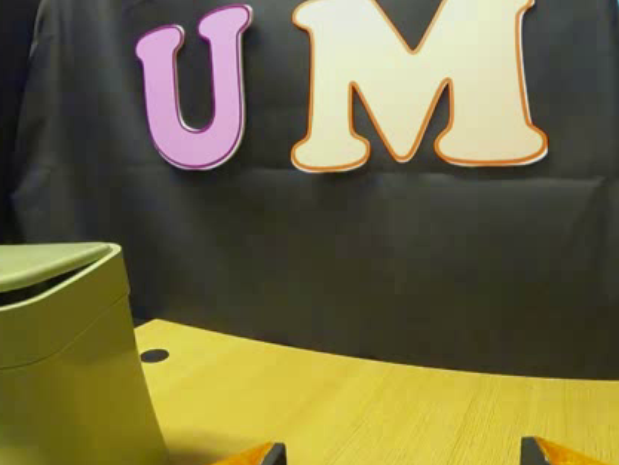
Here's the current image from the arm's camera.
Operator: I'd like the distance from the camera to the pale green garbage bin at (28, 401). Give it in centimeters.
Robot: 27.0
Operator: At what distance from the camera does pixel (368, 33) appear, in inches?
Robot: 24.3
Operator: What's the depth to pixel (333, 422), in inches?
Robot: 21.5
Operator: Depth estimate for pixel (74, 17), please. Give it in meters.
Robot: 0.898
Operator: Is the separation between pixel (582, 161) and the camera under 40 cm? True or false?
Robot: False
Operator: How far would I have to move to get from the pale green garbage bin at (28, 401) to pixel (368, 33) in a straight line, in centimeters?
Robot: 63.1
